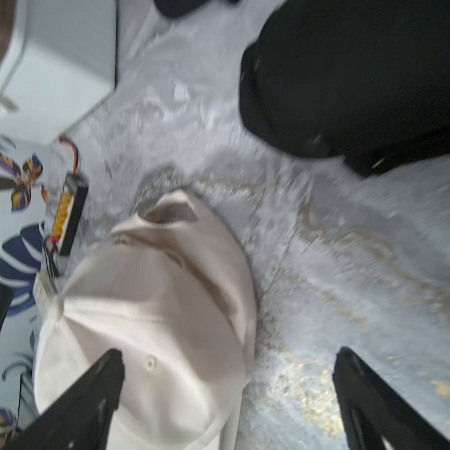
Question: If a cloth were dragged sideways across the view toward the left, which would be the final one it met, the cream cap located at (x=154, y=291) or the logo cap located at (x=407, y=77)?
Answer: the cream cap

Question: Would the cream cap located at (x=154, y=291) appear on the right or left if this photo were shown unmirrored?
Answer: left

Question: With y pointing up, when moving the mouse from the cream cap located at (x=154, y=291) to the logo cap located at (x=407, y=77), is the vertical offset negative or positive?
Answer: positive

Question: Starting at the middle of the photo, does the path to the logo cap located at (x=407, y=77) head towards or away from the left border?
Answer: away from

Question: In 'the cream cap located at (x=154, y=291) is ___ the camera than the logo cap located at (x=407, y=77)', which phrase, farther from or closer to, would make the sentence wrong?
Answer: closer to

